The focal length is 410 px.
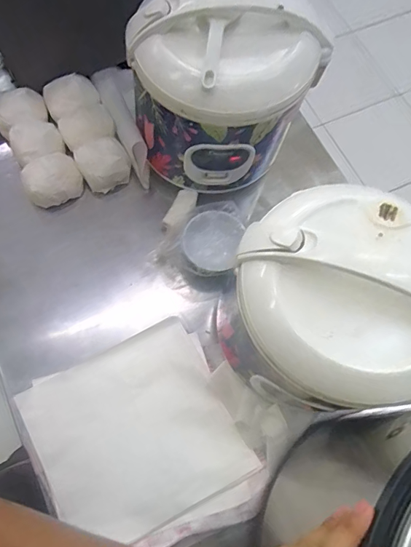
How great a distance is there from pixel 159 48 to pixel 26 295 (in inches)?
16.45

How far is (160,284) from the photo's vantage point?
0.667m

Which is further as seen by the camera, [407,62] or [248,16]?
[407,62]

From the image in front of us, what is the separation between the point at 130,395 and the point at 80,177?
37.5 cm

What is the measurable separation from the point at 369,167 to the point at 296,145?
50.87 inches

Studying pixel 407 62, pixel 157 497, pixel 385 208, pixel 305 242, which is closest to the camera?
pixel 305 242

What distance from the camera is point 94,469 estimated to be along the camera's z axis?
1.803 feet

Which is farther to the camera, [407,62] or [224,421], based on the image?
[407,62]

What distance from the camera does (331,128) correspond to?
1.886 metres

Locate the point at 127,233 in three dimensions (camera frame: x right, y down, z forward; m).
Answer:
(-0.134, -0.066, 0.687)

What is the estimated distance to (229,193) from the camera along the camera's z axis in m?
0.719

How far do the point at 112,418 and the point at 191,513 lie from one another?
168 mm

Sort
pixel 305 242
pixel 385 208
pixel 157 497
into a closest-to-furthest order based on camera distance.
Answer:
pixel 305 242
pixel 385 208
pixel 157 497

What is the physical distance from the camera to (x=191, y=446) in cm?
57.4

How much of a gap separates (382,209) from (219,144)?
0.763 feet

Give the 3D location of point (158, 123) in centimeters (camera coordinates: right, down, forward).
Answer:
(-7.1, -21.6, 60.2)

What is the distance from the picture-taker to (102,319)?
0.669 m

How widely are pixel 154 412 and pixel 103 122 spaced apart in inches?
19.82

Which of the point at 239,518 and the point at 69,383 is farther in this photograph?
the point at 69,383

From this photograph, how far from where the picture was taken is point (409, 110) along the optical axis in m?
1.860

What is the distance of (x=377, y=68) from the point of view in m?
1.826

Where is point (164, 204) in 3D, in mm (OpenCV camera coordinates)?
(-76, -120, 721)

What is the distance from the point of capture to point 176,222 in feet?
2.161
